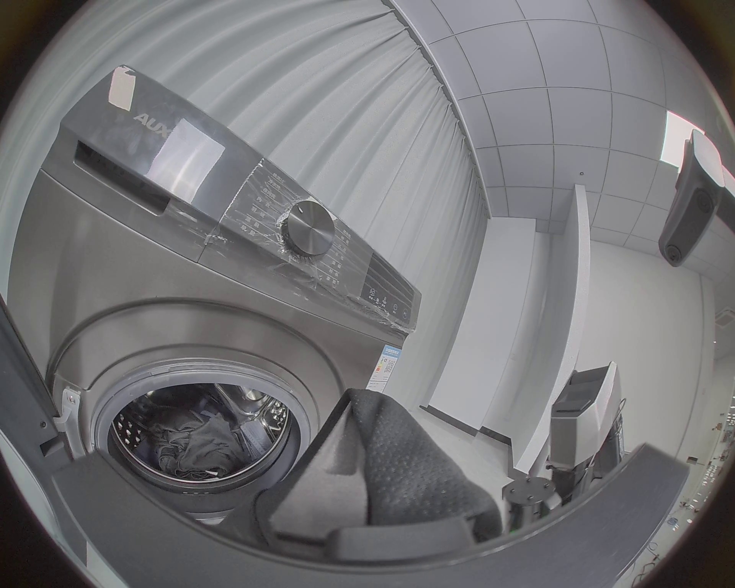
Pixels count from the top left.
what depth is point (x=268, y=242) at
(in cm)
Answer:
approximately 17.2 cm
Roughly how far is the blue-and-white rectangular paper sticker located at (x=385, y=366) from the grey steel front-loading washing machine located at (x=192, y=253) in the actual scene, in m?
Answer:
approximately 0.345 m
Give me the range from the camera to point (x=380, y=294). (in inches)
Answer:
approximately 12.0 in
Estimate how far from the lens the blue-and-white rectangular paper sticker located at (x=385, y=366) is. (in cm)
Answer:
approximately 36.7 cm
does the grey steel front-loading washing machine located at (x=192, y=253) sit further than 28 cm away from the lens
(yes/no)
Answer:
no
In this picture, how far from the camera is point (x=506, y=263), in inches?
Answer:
approximately 89.8 in
